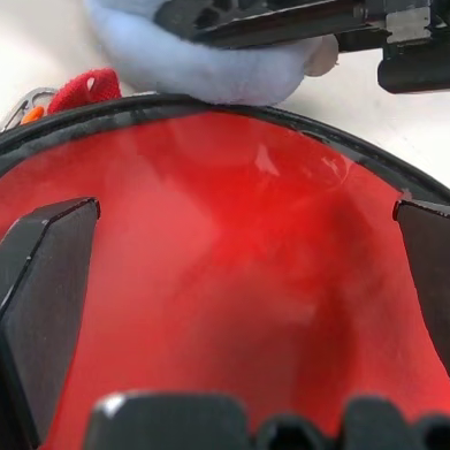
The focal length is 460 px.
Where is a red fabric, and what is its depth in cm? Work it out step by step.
Position in the image: (75, 93)
Endpoints: (55, 96), (118, 81)
Apparent span = √((118 − 55)² + (96 − 81)²) = 65 px
Real span ≈ 2.3 cm
Depth = focal length × real span / apparent span = 460 × 2.3 / 65 = 16.3 cm
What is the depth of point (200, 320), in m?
0.110
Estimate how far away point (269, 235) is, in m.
0.132
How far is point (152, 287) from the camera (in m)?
0.112
